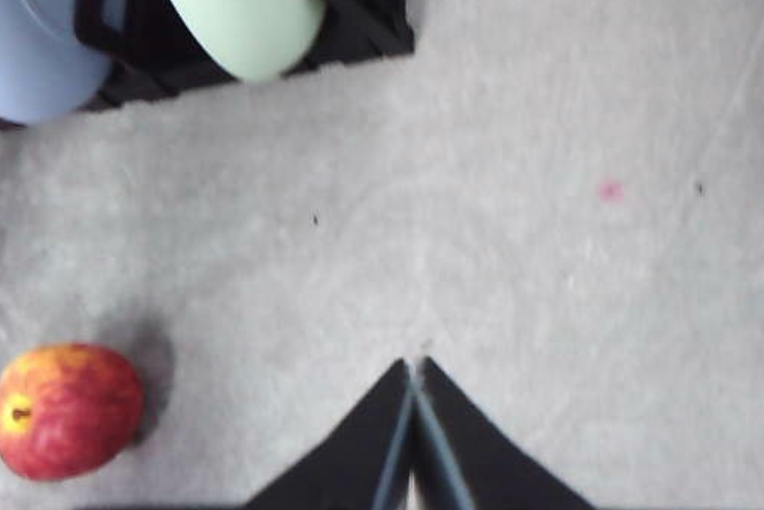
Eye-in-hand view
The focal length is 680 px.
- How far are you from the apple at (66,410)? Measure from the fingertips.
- Around 30.2 centimeters, I'd say.
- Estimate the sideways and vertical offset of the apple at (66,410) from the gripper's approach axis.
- The gripper should go 18.5 centimeters left and 14.2 centimeters down.
